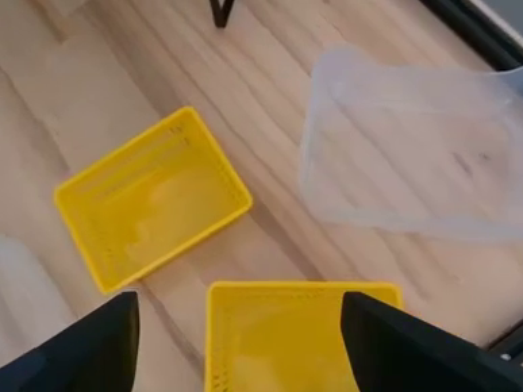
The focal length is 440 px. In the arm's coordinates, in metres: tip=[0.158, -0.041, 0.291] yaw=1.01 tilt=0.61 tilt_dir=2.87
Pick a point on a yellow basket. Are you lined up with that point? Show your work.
Yellow basket: pixel (161, 193)
Where the gripper would land if it went straight down: (280, 327)
Gap right in the image ≈ -0.115 m
Gap up in the image ≈ 0.132 m
Image right, in the arm's axes = (cos(yaw), sin(yaw)) = (cos(1.01), sin(1.01)) = (0.532, 0.847)
Image up, in the arm's axes = (-sin(yaw), cos(yaw)) = (-0.847, 0.532)
Move = gap right × image right + gap up × image up = -0.115 × (0.532, 0.847) + 0.132 × (-0.847, 0.532) = (-0.173, -0.027) m
Goal = tip + move = (0.158, -0.041) + (-0.173, -0.027) = (-0.015, -0.068) m
Distance to move = √((-0.173)² + (-0.027)²) = 0.175 m
Lined up (within 0.02 m)? 0.175 ≥ 0.02, so no
